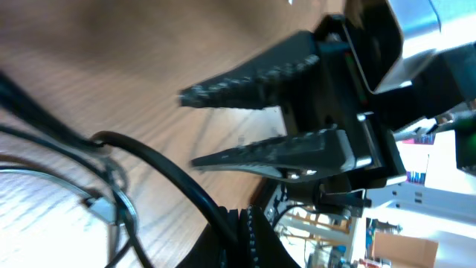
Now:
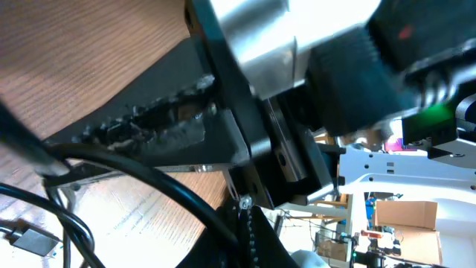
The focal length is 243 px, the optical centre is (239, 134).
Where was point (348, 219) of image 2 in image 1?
[348, 246]
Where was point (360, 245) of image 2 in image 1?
out of view
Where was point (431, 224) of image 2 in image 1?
[429, 263]
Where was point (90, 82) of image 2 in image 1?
[163, 74]
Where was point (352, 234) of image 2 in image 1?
[352, 262]
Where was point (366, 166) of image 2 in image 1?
[394, 192]
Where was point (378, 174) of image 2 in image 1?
[404, 202]
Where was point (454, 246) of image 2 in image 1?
out of view
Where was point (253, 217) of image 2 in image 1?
on the gripper
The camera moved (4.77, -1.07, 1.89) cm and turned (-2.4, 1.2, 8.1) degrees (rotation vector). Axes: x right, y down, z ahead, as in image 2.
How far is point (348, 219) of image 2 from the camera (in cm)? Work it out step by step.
Match in image 1: (348, 246)
Lens distortion: small
Corrected for the turn = (348, 246) rotated by (2.4, -1.2, -8.1) degrees = (354, 217)
Shift in x = 354 - 348 = 6 px, too small to triangulate
Depth ≈ 162.0 cm
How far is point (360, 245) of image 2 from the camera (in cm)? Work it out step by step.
Match in image 1: out of view, so can't triangulate
Depth ≈ 159.2 cm
